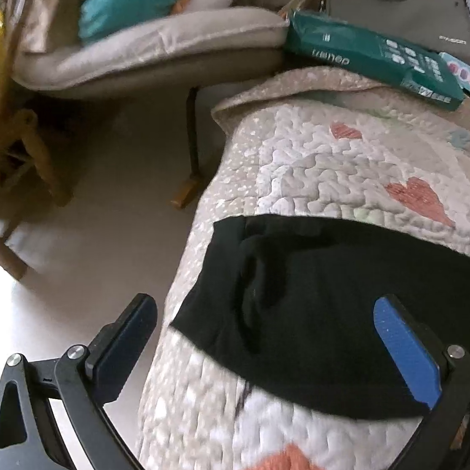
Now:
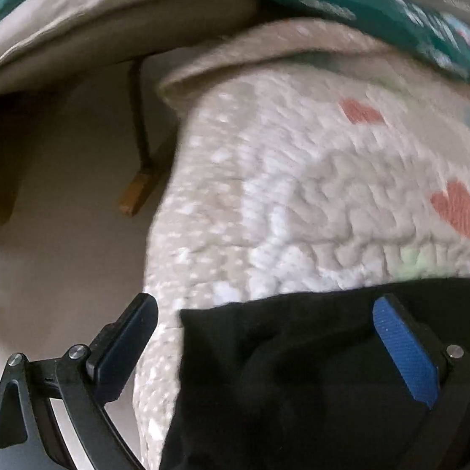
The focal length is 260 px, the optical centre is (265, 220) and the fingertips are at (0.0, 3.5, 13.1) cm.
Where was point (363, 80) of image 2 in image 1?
[357, 110]
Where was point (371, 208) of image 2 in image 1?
[334, 183]
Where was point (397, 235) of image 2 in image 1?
[350, 200]
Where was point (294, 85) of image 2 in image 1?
[300, 114]
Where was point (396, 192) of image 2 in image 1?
[355, 177]
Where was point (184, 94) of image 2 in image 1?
[230, 117]
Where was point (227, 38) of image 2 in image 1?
[260, 80]
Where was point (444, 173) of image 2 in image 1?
[408, 173]
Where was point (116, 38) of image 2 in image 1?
[184, 74]
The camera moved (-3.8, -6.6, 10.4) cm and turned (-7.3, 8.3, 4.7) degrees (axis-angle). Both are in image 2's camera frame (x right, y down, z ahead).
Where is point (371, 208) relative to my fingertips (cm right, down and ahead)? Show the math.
In image 1: (334, 183)
Lens distortion: small
Corrected for the turn = (334, 183) rotated by (7.3, -8.3, -4.7) degrees = (292, 146)
Disparity in x = 292 - 371 = -79 px
Pixels from centre = 292 - 265 = 27 px
Depth = (focal length * move right - pixels from centre * move ahead) / disparity = (260 * (-3.8) - 27 * 10.4) / (-79) = (-988 - 280.8) / (-79) = -1268.8 / (-79) = 16.1 cm
Right of the camera: about 7.0 cm
Down from the camera: about -0.7 cm
Offset = (right, down, depth) - fingertips = (7.0, -0.7, 16.1) - (0.0, 3.5, 13.1) = (7.0, -4.2, 3.0) cm
Is that point where the fingertips would close? no
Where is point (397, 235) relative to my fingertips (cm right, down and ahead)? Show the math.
In image 1: (350, 200)
Lens distortion: too large to triangulate
Estimated depth: about 14.8 cm
Right of the camera: about 8.3 cm
Down from the camera: about 1.0 cm
Offset = (right, down, depth) - fingertips = (8.3, 1.0, 14.8) - (0.0, 3.5, 13.1) = (8.3, -2.5, 1.7) cm
Is that point where the fingertips would close? no
